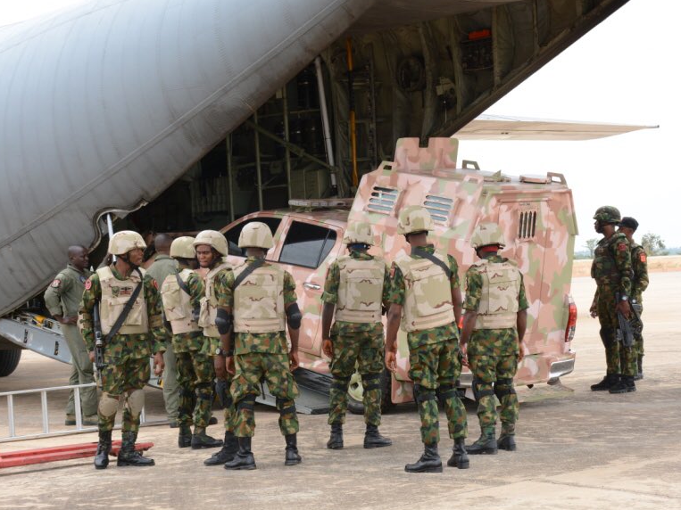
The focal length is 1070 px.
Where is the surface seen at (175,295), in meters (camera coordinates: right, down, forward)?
(-1.52, 0.37, 9.89)

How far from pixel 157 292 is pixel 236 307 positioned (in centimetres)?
72

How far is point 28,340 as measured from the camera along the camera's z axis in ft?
42.1

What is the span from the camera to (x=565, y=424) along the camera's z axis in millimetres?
9928

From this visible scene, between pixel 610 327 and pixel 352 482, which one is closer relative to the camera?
pixel 352 482

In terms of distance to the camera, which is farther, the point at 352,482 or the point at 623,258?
the point at 623,258

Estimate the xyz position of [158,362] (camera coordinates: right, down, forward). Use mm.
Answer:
(-1487, 879, 8794)

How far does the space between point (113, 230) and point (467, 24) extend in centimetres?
492

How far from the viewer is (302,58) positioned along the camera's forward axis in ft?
34.1

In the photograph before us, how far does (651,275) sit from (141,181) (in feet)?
149

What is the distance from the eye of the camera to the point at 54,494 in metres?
7.78

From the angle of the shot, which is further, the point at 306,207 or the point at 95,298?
the point at 306,207

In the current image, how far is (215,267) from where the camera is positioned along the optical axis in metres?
9.44

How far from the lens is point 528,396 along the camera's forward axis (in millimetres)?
10886

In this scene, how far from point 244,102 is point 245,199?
3.35m

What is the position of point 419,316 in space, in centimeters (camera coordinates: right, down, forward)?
(61, 48, 827)

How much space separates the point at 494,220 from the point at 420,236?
2069 millimetres

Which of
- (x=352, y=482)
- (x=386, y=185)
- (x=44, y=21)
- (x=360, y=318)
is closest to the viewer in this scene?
(x=352, y=482)

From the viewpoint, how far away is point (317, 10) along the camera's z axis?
10.1 m

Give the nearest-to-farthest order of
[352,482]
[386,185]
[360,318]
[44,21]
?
[352,482] < [360,318] < [386,185] < [44,21]

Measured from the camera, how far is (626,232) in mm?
12781

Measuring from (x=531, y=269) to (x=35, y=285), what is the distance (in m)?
5.75

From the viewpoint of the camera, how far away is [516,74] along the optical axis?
1262 cm
